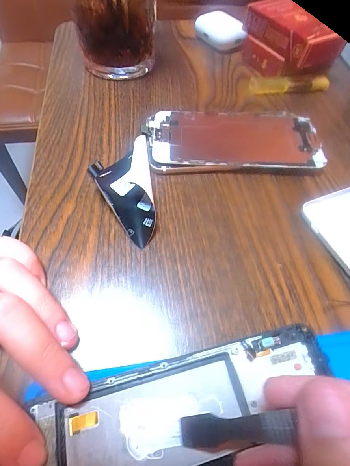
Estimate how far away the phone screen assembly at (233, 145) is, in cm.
23.0
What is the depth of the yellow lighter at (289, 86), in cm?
28.1
